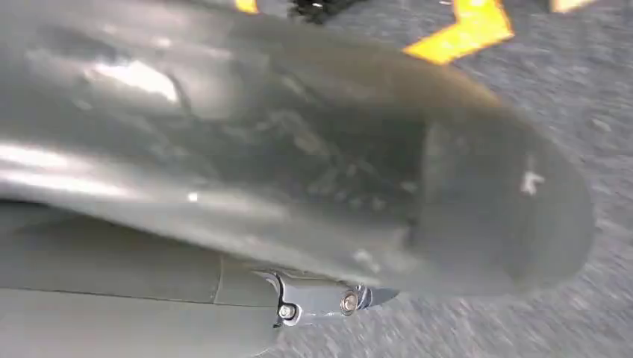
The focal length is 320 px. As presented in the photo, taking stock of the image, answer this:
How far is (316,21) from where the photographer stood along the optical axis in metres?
0.747
